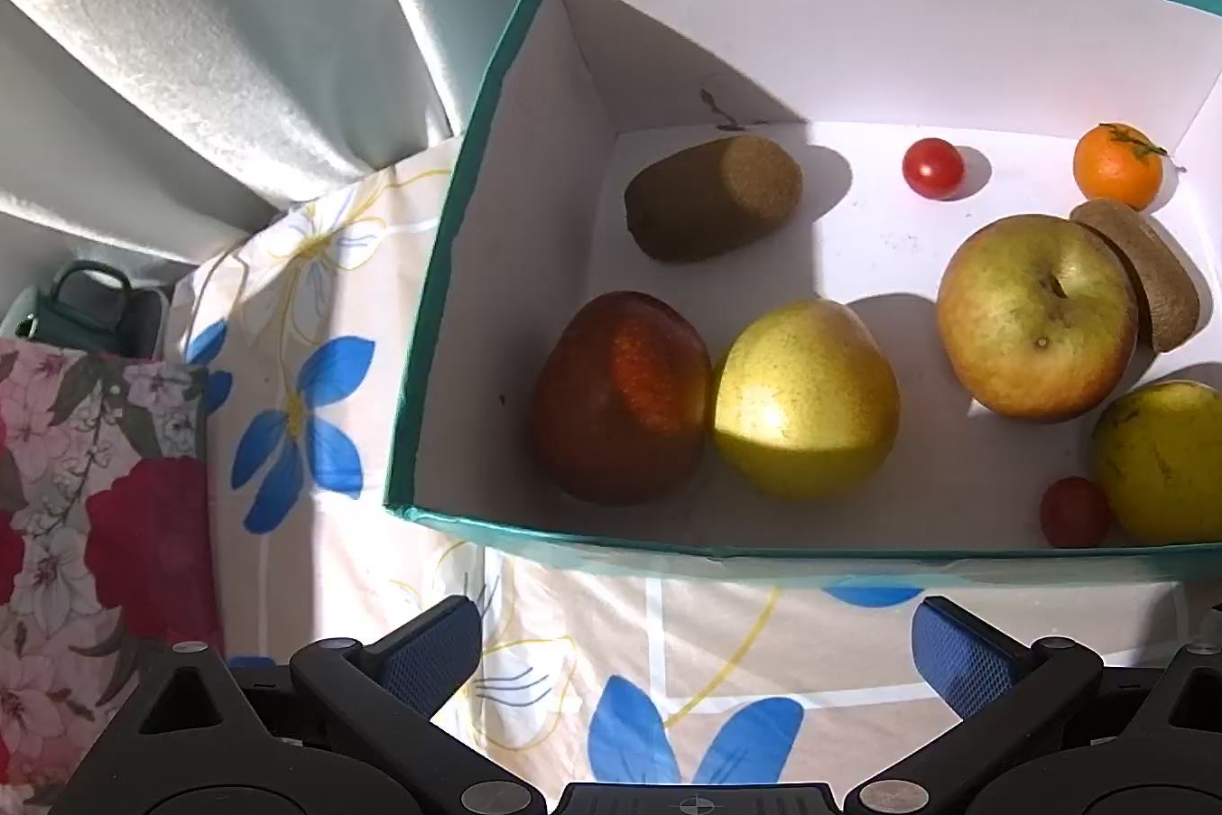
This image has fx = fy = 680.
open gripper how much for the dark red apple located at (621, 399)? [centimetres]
5.4 centimetres
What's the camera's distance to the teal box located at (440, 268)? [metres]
0.167 metres
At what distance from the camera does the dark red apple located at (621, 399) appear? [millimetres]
193 millimetres
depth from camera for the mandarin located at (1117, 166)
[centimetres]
21.9 centimetres
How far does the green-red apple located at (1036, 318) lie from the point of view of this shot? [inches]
7.2 inches
